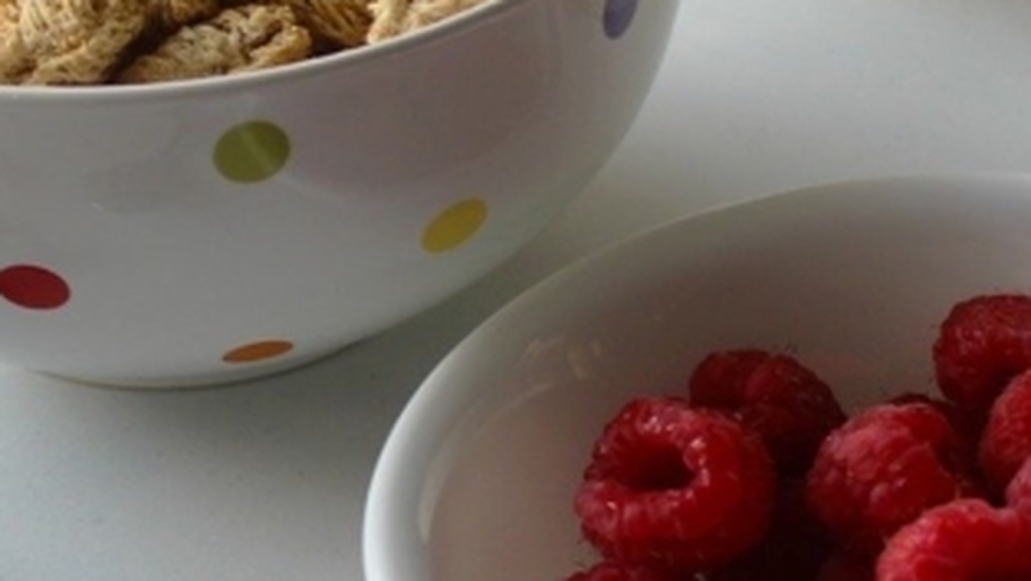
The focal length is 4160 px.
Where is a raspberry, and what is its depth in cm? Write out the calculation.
Location: (674, 487)
Edge pixels: (582, 487), (773, 487)
Apparent span = 773 − 582 = 191 px
True span ≈ 1.9 cm
Depth = focal length × true span / apparent span = 4160 × 1.9 / 191 = 41.4 cm
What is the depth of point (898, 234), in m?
0.45
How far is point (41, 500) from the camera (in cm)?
46.3
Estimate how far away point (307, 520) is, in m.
0.46
